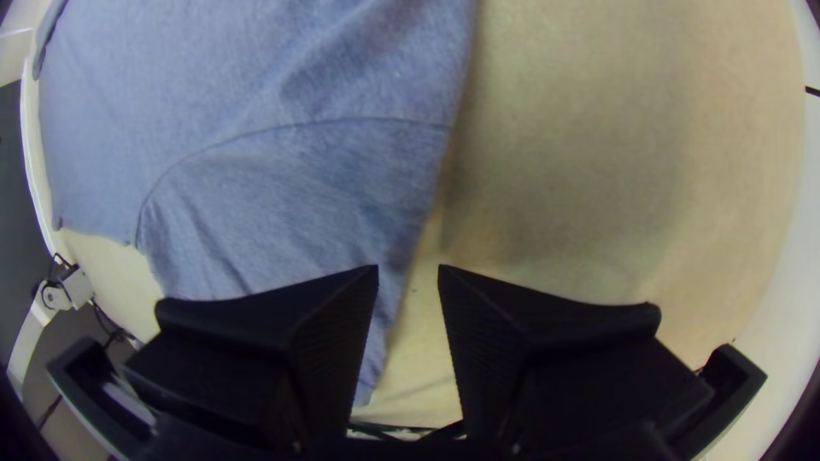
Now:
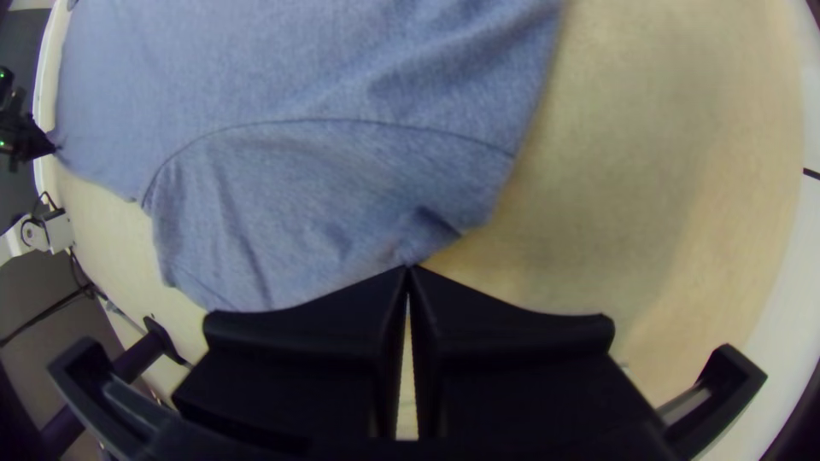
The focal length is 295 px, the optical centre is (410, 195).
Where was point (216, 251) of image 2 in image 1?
[206, 275]
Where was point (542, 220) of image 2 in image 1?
[507, 189]
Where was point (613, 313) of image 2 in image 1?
[615, 275]
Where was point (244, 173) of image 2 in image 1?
[208, 198]
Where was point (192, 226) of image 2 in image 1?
[181, 256]
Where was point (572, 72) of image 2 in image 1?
[507, 14]
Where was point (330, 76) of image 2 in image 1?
[254, 87]
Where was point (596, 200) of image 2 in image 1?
[568, 155]
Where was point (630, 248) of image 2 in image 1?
[622, 203]
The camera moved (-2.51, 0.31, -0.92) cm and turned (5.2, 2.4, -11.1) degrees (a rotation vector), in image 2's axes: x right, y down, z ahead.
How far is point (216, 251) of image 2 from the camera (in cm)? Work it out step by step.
In image 1: (206, 275)
Lens distortion: too large to triangulate
Depth ≈ 14.5 cm
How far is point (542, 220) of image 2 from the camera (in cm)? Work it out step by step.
In image 1: (507, 189)
Lens distortion: too large to triangulate
Depth ≈ 11.5 cm
